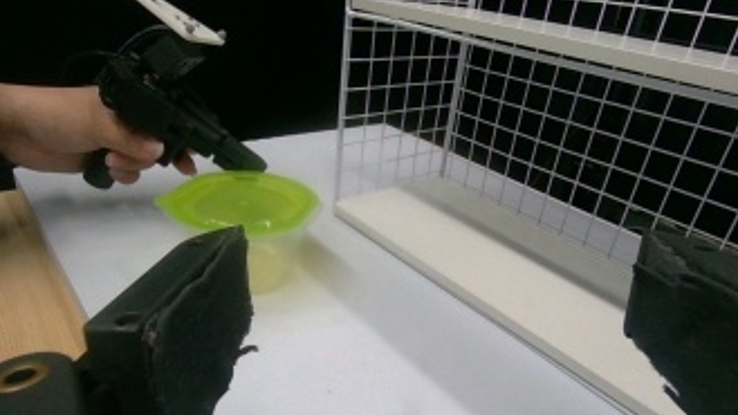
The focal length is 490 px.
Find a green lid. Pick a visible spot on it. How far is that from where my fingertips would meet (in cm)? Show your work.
Where the fingertips would meet: pixel (428, 261), depth ~ 11.2 cm
Green lid: pixel (263, 203), depth ~ 36.0 cm
Forward = object depth - fingertip depth = 36.0 - 11.2 = 24.8 cm
Right of the fingertips ~ -10.2 cm
Down from the fingertips ~ -2.8 cm
Straight-line distance = sqrt(forward**2 + right**2 + down**2) = sqrt(24.8**2 + (-10.2)**2 + (-2.8)**2) = 27.0 cm
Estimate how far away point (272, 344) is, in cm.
31.6
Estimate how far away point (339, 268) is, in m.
0.404
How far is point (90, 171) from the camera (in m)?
0.401
